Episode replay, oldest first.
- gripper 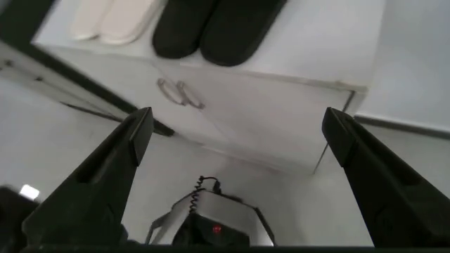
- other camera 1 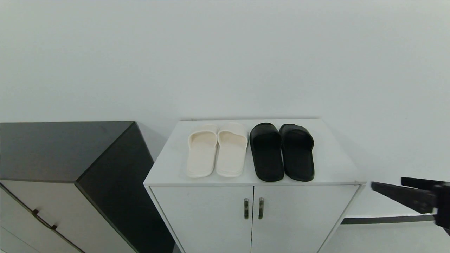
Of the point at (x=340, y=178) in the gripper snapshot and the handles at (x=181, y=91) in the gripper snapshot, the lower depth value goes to the handles at (x=181, y=91) in the gripper snapshot.
